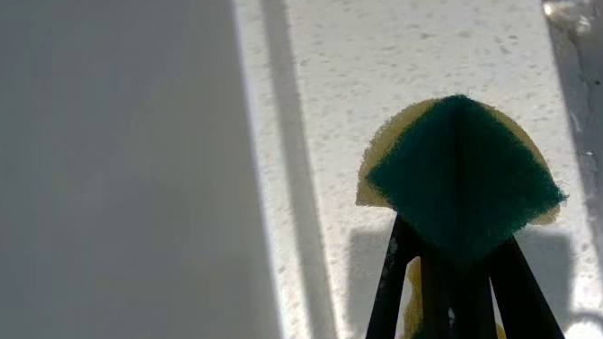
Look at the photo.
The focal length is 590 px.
(1) What's the distance from my viewpoint to point (357, 78)? Measure in cm.
Solution: 38.3 cm.
(2) Need to know if point (343, 22) is further from the camera than point (297, 314).
Solution: Yes.
(3) Can you tell if point (416, 27) is more than 74 cm away from the camera?
Solution: No.
(4) I want to know how far point (380, 35) is from the camera. Measure in cm.
Solution: 38.4 cm.
(5) How far back from the lens is point (412, 38)? Measure in cm.
Solution: 37.5 cm.
(6) Distance of point (341, 337) from the lens? Measure in cm.
Solution: 34.7 cm.
